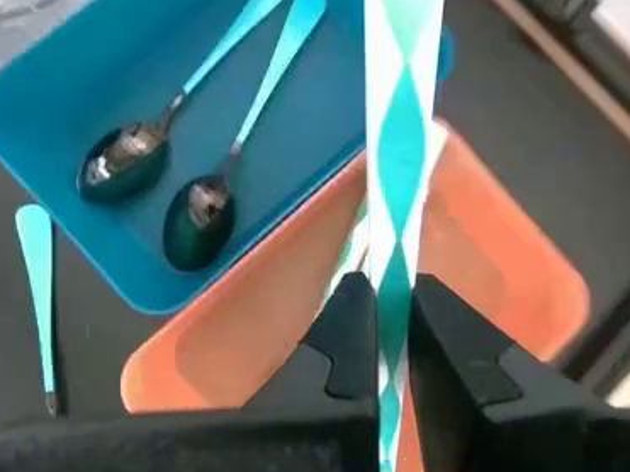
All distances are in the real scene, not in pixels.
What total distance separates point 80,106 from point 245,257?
0.423 feet

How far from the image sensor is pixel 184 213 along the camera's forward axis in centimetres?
28.7

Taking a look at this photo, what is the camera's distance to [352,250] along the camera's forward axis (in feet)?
0.98

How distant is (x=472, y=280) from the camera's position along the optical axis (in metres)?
0.31

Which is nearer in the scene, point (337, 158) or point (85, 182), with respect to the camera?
point (85, 182)

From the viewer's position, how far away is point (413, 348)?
86 mm

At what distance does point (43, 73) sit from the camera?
0.832ft

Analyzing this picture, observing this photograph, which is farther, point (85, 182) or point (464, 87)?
point (464, 87)

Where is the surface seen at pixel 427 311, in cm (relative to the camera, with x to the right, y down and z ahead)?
(1.8, 1.2, 8.6)

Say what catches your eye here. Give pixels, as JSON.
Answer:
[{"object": "teal-striped utensil", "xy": [396, 172]}]

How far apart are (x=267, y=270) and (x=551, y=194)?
170 mm

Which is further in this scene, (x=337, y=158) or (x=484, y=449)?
(x=337, y=158)

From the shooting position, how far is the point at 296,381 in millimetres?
67

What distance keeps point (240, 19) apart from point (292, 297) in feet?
0.51

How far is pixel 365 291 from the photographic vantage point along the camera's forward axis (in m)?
0.10

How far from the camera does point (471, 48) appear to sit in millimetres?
315

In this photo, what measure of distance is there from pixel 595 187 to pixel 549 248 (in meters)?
0.09

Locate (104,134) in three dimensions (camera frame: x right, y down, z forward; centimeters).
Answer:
(-11.2, -5.4, 29.7)
